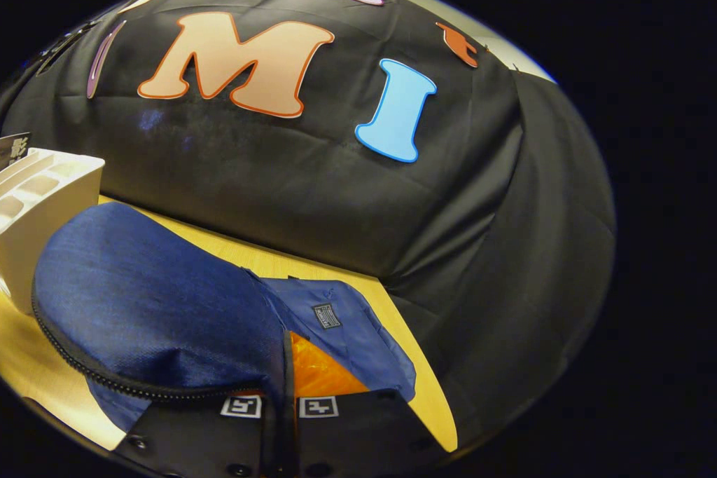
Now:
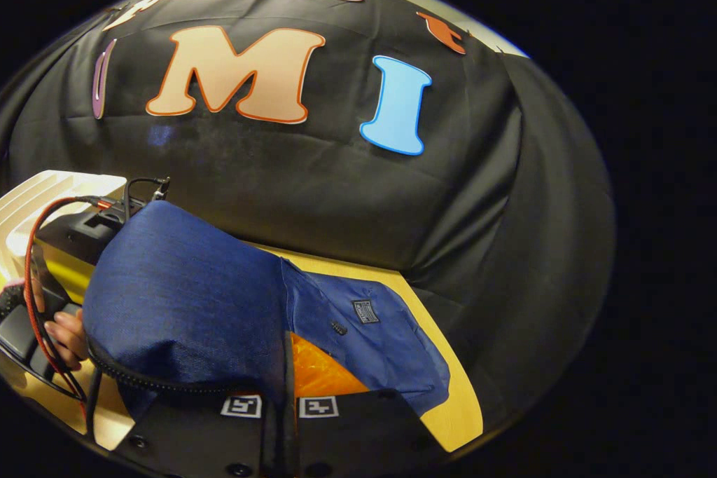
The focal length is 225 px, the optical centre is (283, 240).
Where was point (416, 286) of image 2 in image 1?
[394, 294]
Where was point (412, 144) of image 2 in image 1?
[406, 150]
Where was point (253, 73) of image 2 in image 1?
[253, 63]
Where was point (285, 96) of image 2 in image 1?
[282, 89]
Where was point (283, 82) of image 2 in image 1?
[282, 75]
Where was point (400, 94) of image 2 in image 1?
[402, 100]
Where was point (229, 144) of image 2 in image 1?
[217, 132]
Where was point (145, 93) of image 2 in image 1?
[140, 75]
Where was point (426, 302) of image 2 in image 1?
[403, 310]
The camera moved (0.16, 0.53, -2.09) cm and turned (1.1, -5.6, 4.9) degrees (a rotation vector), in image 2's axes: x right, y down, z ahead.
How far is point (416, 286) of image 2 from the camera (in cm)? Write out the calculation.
In image 1: (394, 294)
Lens distortion: too large to triangulate
Depth by eye ≈ 61.7 cm
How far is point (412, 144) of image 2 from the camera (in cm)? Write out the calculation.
In image 1: (406, 150)
Lens distortion: too large to triangulate
Depth by eye ≈ 43.2 cm
